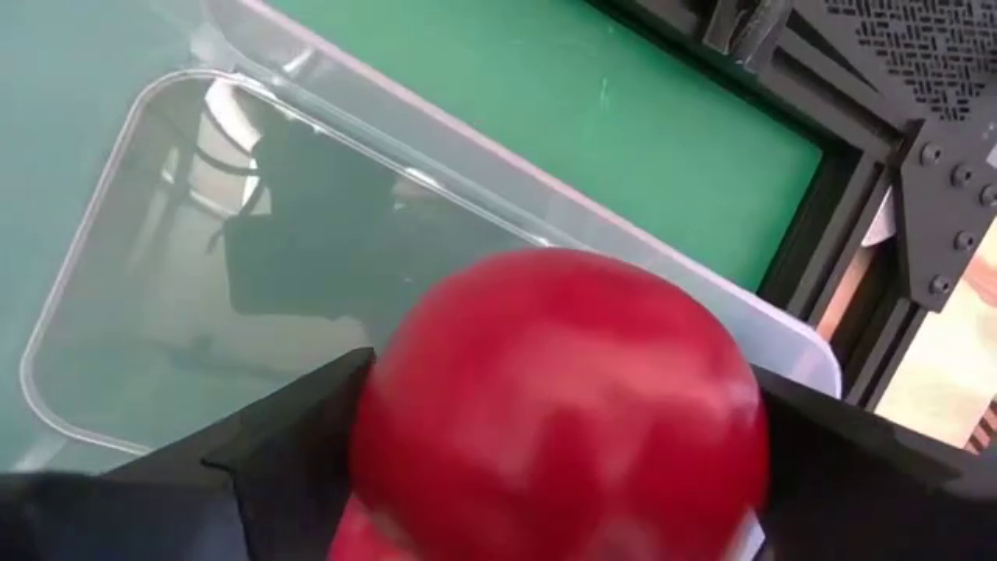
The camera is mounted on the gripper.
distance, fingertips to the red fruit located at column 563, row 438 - 4.3 cm
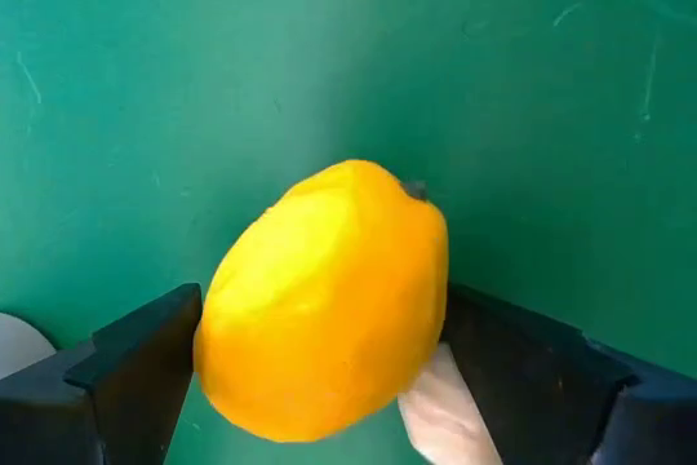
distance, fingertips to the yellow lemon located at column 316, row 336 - 2.8 cm
